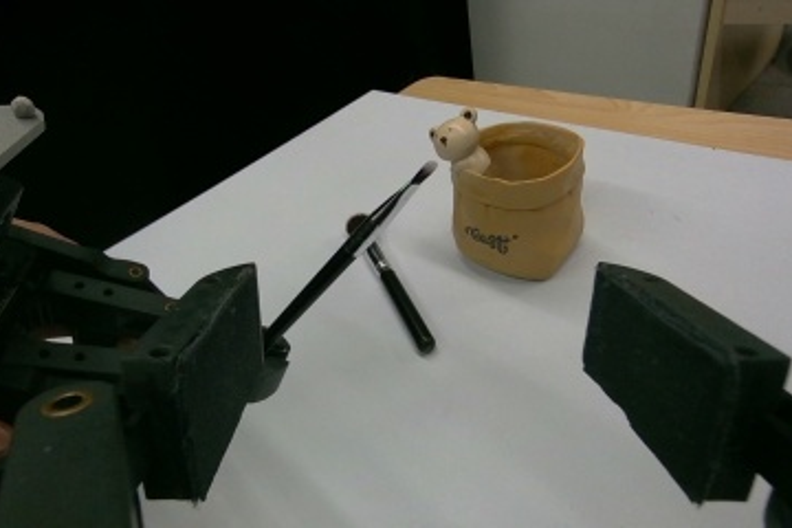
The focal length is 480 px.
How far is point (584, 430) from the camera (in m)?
0.23
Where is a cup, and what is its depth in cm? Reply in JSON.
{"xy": [515, 199], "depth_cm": 26.7}
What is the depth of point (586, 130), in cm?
42.7
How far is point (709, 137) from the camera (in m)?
0.40
